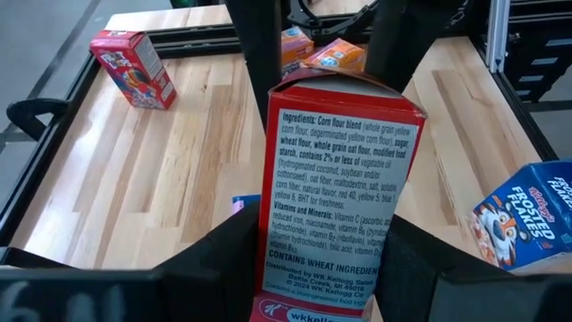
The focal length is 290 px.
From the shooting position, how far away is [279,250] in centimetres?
8.3

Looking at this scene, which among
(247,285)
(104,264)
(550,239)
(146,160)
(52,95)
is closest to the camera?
(247,285)

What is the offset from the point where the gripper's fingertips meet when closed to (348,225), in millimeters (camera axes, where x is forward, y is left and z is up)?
(-31, -6, 2)

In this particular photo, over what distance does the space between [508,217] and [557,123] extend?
5.401 ft

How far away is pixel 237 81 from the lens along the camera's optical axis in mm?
528

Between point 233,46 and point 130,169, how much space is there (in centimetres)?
30.2

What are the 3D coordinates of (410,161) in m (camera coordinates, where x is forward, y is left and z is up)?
(0.075, -0.032, 0.001)

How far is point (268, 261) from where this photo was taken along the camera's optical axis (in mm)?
85

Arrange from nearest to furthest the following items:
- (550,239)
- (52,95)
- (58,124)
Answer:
(550,239) < (58,124) < (52,95)

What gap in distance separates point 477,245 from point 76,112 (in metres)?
0.655

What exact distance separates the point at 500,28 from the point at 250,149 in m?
0.467

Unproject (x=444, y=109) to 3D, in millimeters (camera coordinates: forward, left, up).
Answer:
(456, -249, 85)

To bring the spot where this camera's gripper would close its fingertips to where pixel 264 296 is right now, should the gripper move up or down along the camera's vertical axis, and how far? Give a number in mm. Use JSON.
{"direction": "down", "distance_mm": 22}

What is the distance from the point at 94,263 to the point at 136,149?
6.95 inches

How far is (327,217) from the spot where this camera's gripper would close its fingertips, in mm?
31

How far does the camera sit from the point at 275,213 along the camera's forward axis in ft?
0.263

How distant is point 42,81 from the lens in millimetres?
2019

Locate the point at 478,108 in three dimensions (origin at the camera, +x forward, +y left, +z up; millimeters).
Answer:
(452, -301, 86)

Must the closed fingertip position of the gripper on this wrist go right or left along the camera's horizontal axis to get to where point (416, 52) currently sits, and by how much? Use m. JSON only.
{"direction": "right", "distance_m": 0.032}

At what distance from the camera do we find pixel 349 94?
7.6 centimetres

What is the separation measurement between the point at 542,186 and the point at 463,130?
0.204m

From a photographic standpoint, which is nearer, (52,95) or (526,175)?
(526,175)

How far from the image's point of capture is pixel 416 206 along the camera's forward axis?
1.219 feet

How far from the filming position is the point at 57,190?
42.7cm

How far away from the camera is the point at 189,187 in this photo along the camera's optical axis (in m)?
0.413

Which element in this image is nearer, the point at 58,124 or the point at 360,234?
the point at 360,234

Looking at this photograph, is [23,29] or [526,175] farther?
[23,29]
